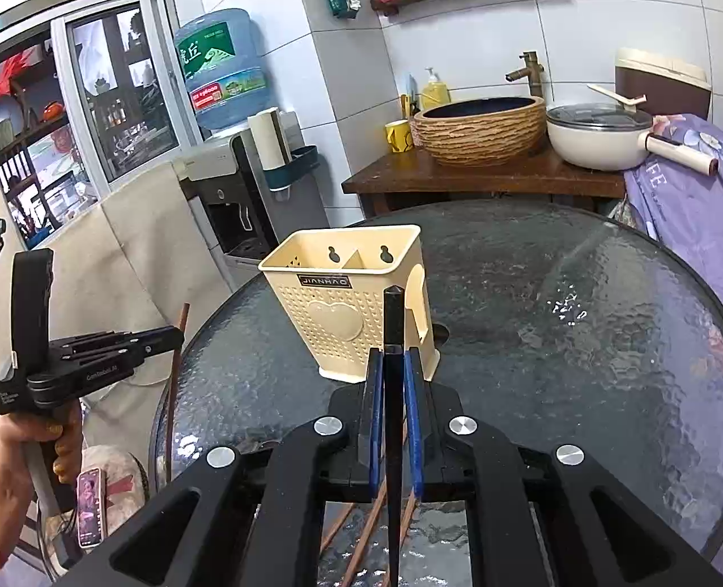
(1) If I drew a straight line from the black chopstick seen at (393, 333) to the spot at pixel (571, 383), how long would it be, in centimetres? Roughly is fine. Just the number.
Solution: 27
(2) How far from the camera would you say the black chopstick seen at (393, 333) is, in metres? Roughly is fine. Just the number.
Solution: 0.12
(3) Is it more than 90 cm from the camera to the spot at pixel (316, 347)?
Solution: No
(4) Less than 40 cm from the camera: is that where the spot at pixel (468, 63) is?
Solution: No
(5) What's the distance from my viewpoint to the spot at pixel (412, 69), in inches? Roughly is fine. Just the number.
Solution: 43
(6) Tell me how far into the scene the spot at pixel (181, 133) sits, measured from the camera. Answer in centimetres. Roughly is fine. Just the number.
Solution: 107
